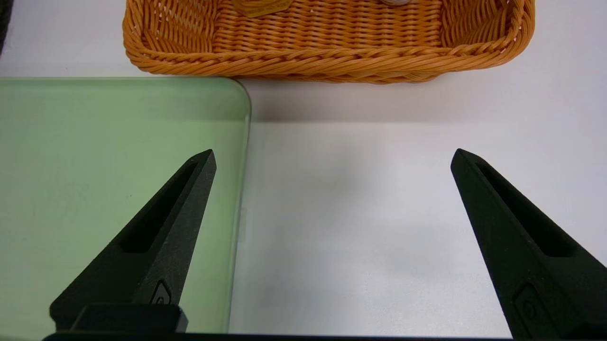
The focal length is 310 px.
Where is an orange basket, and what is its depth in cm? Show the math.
Location: (326, 57)
Endpoints: (123, 42), (529, 42)
Apparent size = 529 - 123 = 406 px
Real size: about 28.8 cm
Depth = focal length * real size / apparent size = 310 * 28.8 / 406 = 22.0 cm
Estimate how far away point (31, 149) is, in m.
0.328
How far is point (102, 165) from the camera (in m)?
0.314
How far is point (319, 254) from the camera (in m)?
0.270
